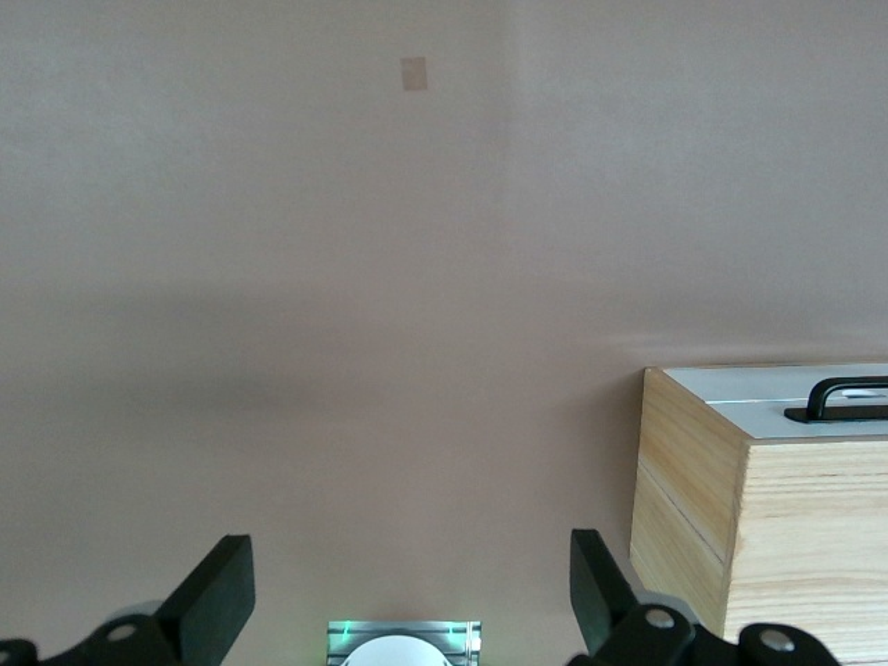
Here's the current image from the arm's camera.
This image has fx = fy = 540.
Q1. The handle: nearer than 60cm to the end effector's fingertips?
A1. Yes

